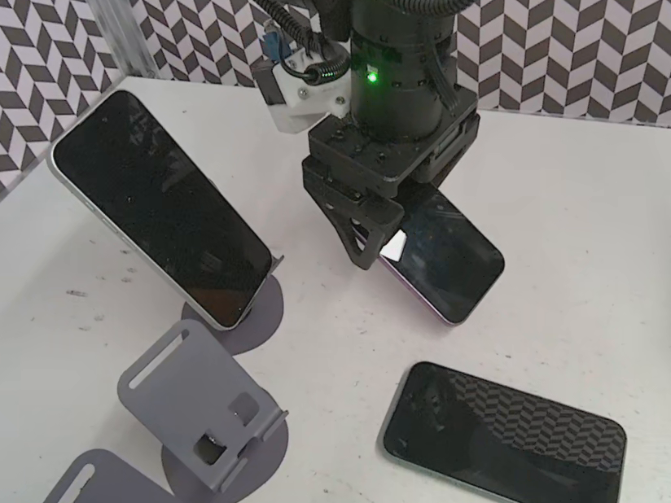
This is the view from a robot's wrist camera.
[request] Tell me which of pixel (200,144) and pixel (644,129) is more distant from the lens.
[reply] Pixel (200,144)
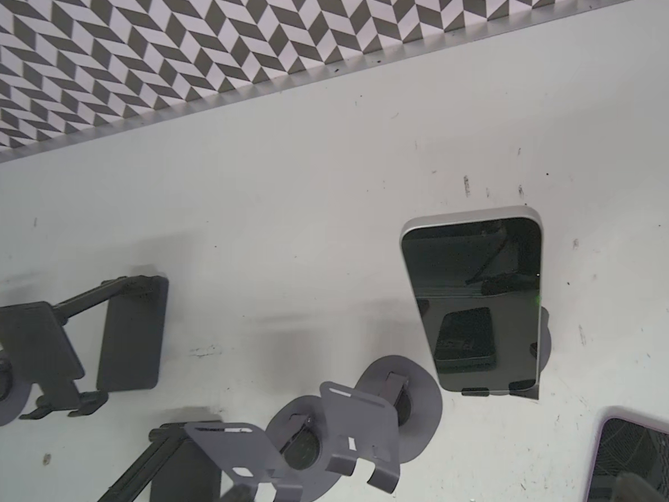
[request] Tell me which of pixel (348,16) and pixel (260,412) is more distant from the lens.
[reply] Pixel (348,16)
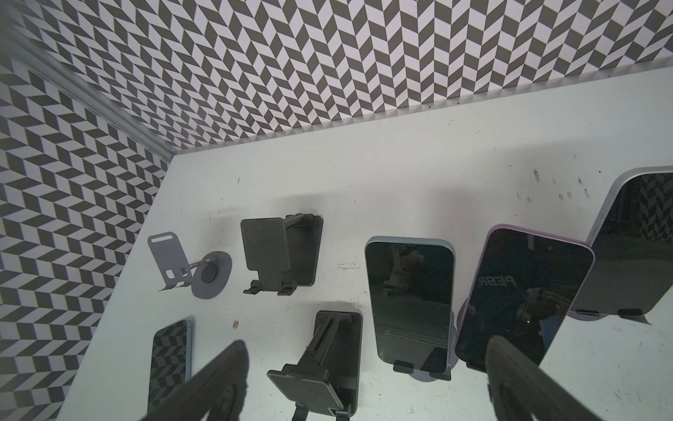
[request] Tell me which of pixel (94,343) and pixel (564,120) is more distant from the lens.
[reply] Pixel (94,343)
